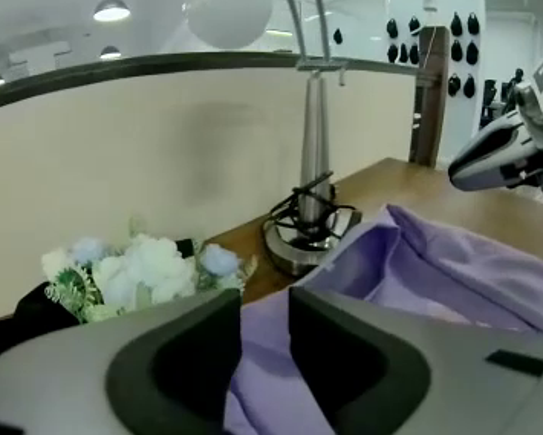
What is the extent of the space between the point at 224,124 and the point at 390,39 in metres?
3.519

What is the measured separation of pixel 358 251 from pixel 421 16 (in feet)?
11.442

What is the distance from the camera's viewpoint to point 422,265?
0.270 metres

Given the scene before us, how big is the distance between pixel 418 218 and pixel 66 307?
1.324 feet

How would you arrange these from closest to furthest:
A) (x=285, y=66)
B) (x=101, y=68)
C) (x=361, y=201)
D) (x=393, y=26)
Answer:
(x=101, y=68)
(x=285, y=66)
(x=361, y=201)
(x=393, y=26)

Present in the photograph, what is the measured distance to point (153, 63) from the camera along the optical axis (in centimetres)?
22.4

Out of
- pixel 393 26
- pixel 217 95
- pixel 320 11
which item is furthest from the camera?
pixel 393 26

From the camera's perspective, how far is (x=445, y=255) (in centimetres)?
26.9

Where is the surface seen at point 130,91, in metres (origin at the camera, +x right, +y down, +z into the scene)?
(-0.165, -0.143, 0.216)

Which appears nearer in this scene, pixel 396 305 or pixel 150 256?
pixel 150 256

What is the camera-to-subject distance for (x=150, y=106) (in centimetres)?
23.8

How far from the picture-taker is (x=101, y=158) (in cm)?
22.7

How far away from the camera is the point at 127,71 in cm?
20.8

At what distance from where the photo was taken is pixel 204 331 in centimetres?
7.7

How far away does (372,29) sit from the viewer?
251.4cm

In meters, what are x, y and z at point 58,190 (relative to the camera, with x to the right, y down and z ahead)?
(-0.247, -0.022, 0.209)

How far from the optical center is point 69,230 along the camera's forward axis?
232 mm

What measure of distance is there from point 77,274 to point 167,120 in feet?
0.665

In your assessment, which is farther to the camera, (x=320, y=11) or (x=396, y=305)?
(x=396, y=305)

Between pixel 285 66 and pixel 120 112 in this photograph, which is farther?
pixel 285 66

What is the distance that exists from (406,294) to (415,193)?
0.295m

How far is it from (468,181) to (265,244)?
257 mm

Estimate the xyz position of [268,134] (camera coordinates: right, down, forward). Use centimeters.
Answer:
(-0.4, -13.6, 35.9)
